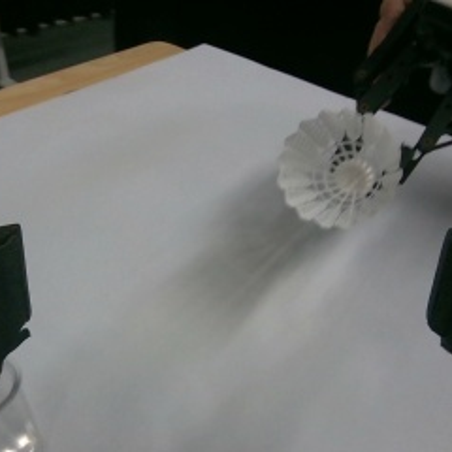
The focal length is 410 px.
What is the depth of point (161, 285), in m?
0.30
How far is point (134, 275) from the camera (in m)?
0.30
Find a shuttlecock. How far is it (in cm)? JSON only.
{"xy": [339, 170], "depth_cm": 24.3}
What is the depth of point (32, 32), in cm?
231.1
